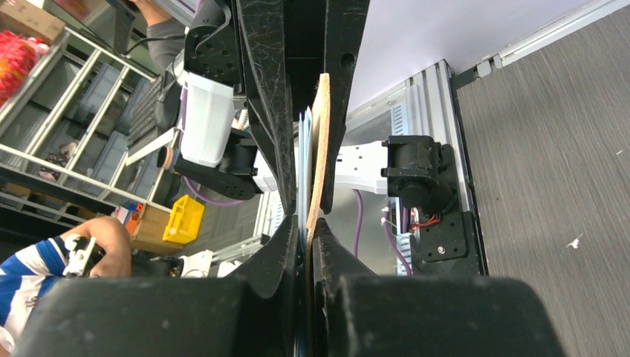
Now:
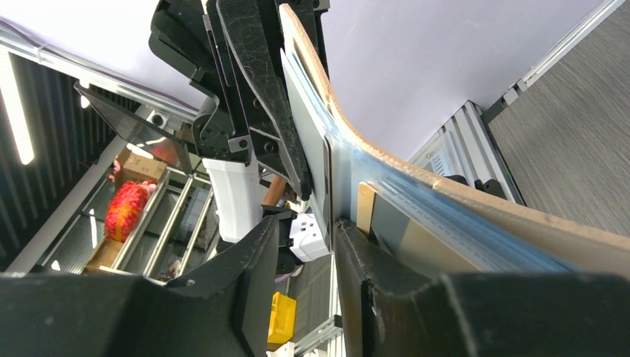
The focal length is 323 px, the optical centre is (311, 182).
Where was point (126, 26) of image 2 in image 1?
out of view
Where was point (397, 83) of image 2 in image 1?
[386, 19]
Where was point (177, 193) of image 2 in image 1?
[78, 64]
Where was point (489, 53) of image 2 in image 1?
[481, 18]
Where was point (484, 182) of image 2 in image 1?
[440, 144]
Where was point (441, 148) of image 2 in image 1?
[404, 99]
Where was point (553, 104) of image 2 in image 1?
[522, 90]
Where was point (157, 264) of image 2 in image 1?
[44, 142]
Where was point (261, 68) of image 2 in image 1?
moved
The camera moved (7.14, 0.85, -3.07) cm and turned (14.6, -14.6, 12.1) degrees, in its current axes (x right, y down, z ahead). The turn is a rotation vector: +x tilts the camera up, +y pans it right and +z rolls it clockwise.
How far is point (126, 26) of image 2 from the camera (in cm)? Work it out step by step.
Same point in image 1: out of view, so can't triangulate
Depth ≈ 59.2 cm
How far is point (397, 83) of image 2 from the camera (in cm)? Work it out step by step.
Same point in image 1: (386, 19)
Lens distortion: small
With the camera's turn undone = (386, 19) rotated by (-14.6, 14.6, -12.1) degrees = (439, 84)
Disparity in x = 439 − 397 = 42 px
Pixels from centre = 439 − 311 = 128 px
Depth = (focal length × move right − pixels from centre × move ahead) / disparity = (323 × 7.14 − 128 × (-3.07)) / 42 = (2306.22 − (-392.96)) / 42 = 2699.18 / 42 = 64.3 cm
